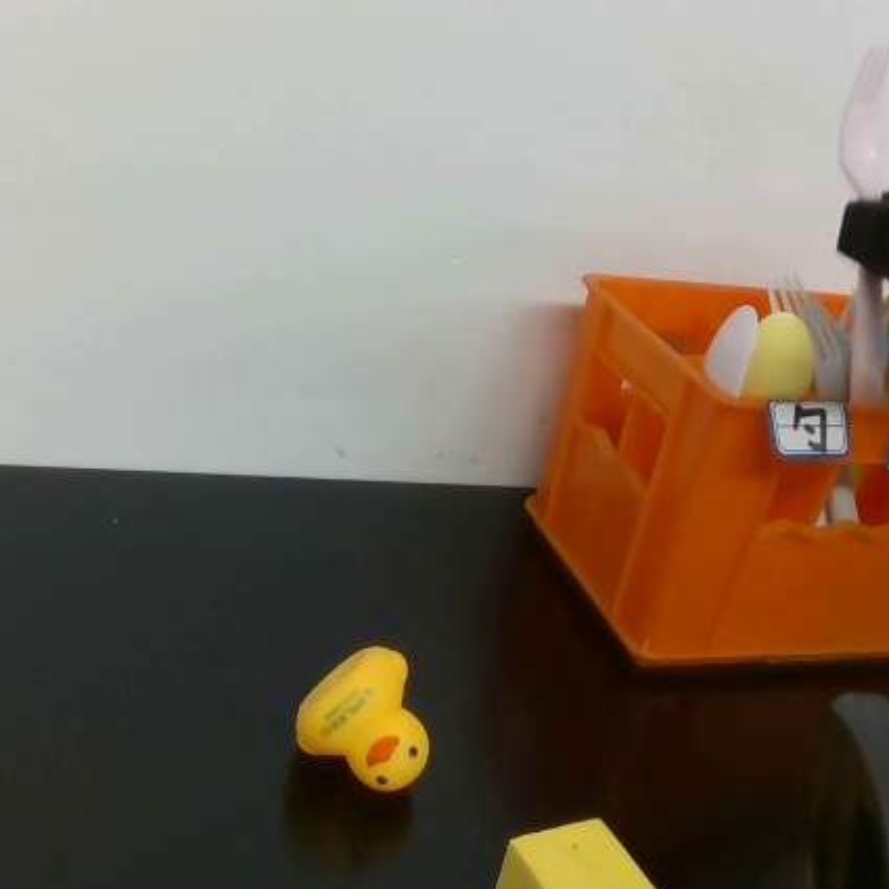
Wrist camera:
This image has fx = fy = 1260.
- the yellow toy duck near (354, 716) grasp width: 4.5cm
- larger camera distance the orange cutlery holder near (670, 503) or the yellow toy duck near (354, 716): the orange cutlery holder
